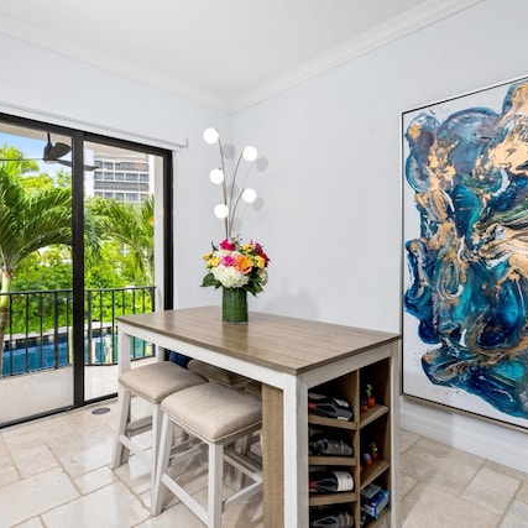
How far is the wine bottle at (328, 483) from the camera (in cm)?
142.1
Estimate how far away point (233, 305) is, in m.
1.950
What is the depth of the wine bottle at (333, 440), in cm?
141.7
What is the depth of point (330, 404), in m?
1.429
